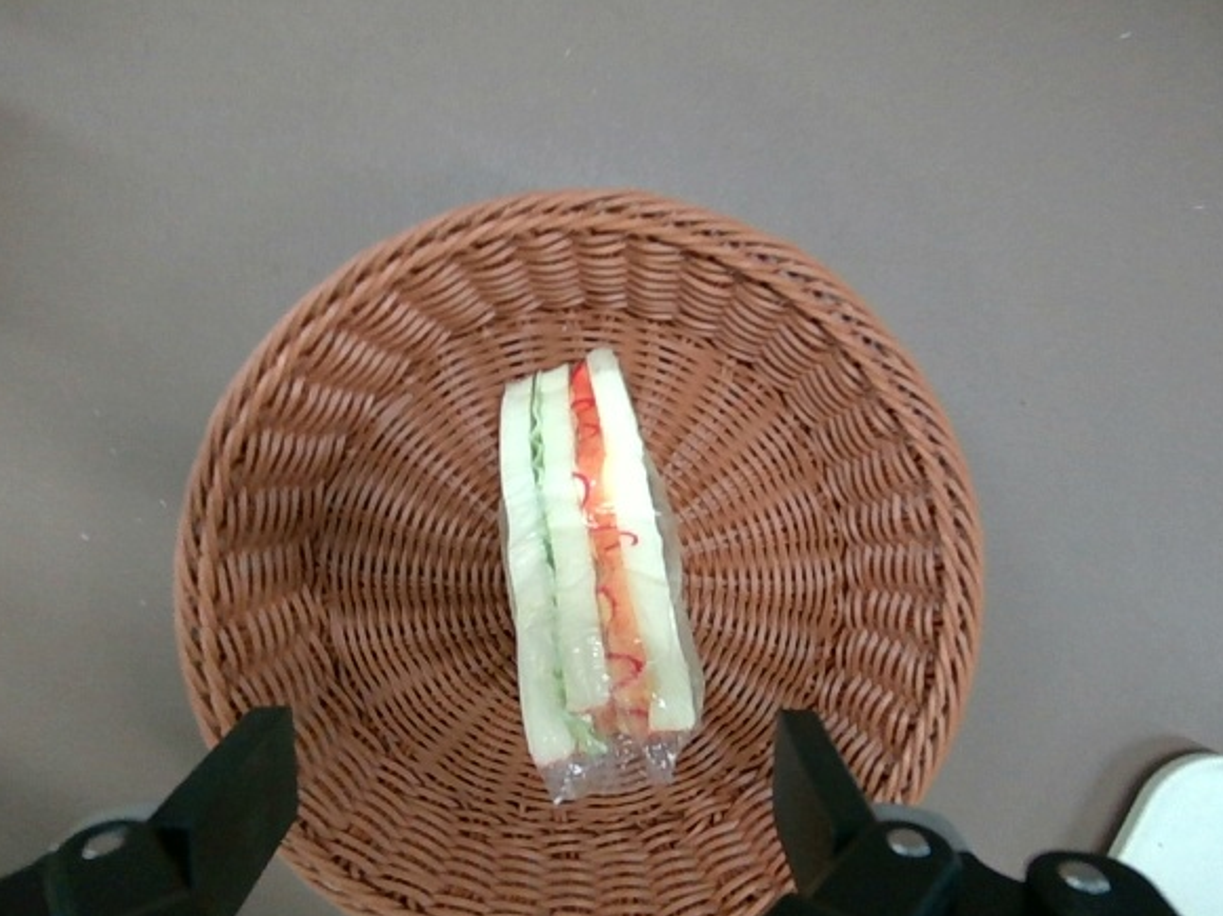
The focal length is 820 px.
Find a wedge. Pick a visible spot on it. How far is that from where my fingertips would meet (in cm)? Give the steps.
Where the fingertips would meet: pixel (540, 723), depth ≈ 16.3 cm
Wedge: pixel (584, 569), depth ≈ 24.8 cm
Forward = object depth - fingertip depth = 24.8 - 16.3 = 8.5 cm
Right of the fingertips ≈ 0.7 cm
Down from the fingertips ≈ -2.0 cm
Total distance = √(forward² + right² + down²) = √(8.5² + 0.7² + (-2.0)²) = 8.8 cm
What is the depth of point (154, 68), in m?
0.328
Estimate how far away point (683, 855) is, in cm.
33.0
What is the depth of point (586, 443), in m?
0.278
